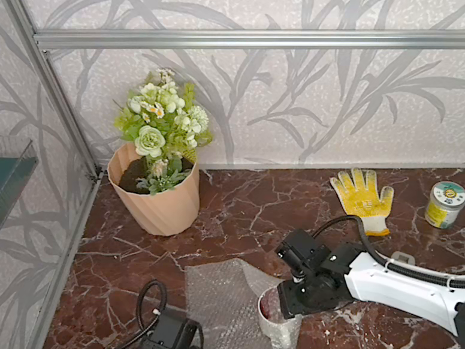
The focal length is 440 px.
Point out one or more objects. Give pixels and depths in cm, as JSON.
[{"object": "green white artificial flowers", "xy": [161, 116], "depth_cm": 91.7}, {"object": "beige ribbed flower pot", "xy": [171, 213], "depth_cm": 98.3}, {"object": "aluminium cage frame", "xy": [47, 42], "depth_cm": 94.9}]
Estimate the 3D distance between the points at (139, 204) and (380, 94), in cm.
63.7
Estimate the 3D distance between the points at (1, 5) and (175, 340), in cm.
74.6
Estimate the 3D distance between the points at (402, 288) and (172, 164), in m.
0.63
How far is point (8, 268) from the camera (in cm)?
91.0
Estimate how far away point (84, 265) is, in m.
1.03
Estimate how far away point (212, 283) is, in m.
0.99
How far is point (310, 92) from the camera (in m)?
1.09
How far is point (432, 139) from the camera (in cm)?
121.0
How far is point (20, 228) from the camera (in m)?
0.95
